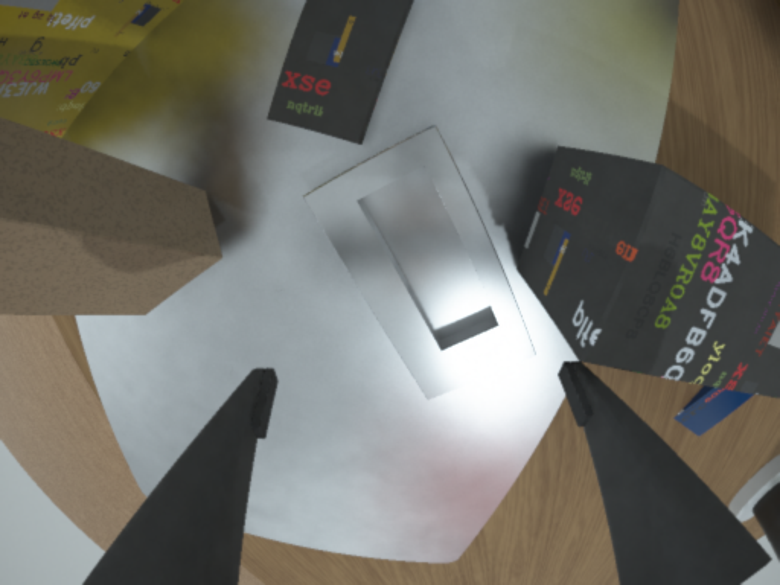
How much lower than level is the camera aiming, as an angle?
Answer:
65°
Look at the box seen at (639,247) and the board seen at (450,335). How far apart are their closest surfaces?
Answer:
5 mm
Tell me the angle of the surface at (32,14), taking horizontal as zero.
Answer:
90°
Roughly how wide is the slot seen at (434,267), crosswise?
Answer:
23 mm
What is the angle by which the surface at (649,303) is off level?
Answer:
0°
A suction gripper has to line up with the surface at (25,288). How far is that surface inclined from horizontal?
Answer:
60°
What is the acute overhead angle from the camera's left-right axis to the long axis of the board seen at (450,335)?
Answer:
62°
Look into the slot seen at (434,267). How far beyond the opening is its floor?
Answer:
8 mm
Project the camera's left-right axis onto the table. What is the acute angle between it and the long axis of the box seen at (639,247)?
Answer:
14°
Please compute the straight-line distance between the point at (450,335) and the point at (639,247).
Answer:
83 mm
